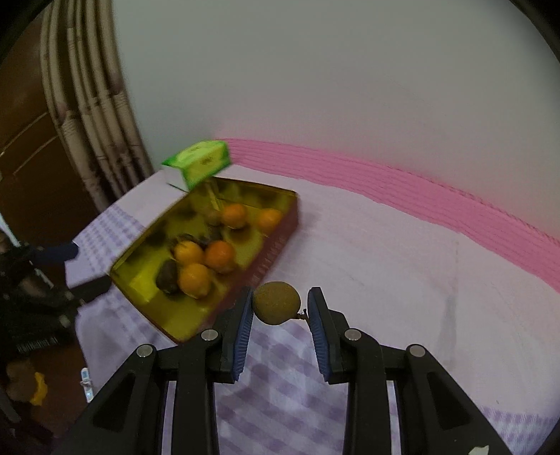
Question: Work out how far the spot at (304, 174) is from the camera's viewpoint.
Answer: 42.2 cm

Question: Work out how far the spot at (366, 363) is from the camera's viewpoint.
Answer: 5.9 cm

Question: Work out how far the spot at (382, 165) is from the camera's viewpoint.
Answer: 45.3 cm

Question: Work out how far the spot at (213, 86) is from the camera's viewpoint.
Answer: 53.5 cm

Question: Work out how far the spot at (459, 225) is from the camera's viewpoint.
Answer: 28.9 cm

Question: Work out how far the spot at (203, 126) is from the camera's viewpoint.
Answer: 67.0 cm

